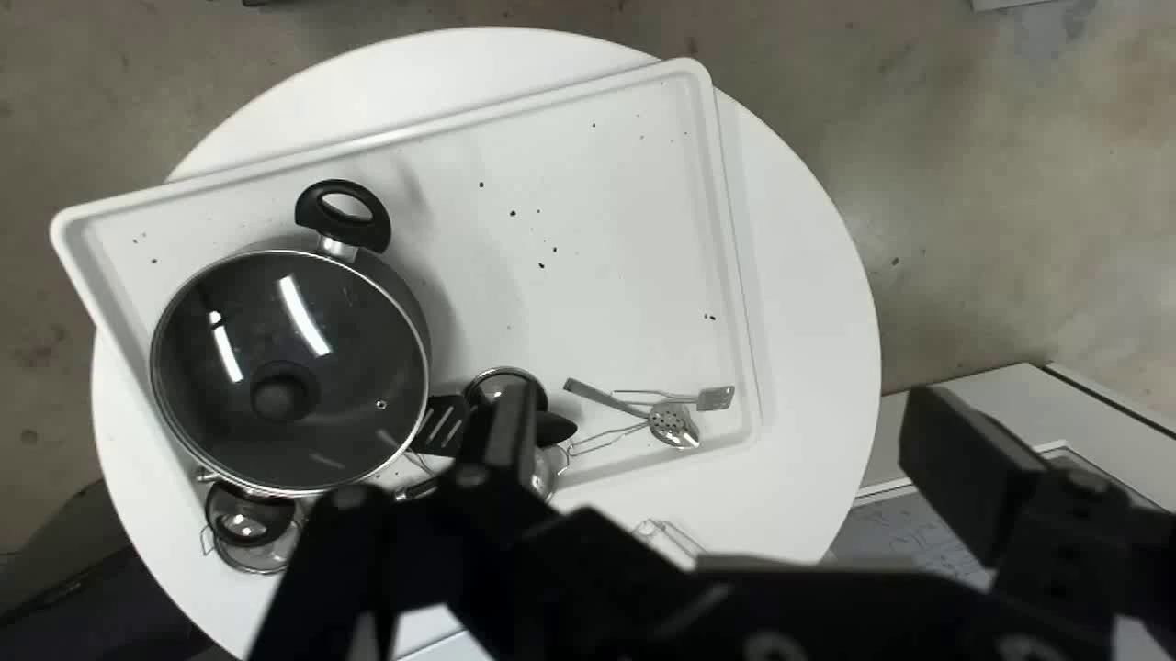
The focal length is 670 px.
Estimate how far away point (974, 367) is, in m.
1.779
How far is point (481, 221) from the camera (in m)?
0.714
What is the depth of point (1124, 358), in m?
1.829
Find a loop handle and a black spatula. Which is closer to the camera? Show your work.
Loop handle: at (344, 212), depth ≈ 62.1 cm
Black spatula: at (445, 425), depth ≈ 73.7 cm
Depths: 62.1 < 73.7
Closer to the camera: loop handle
